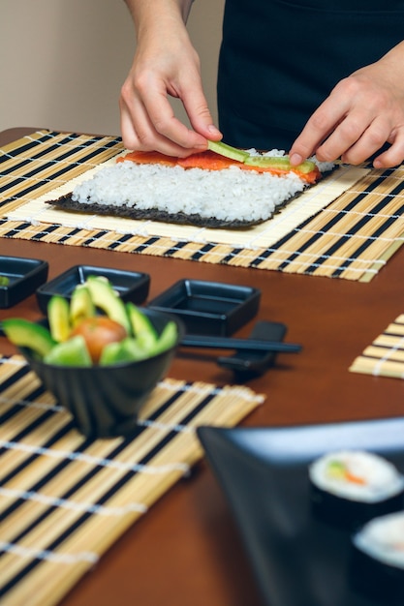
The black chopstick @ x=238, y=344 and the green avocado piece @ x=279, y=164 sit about 41.0 cm from each other.
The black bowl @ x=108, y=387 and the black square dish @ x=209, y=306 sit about 21.1 cm from each other.
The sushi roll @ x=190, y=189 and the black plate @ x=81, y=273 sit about 22.9 cm from each other.
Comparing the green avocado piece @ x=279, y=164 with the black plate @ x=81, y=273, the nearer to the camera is the black plate.
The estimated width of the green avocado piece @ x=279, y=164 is 1.2 cm.
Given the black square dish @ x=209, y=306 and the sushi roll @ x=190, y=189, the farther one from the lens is the sushi roll.
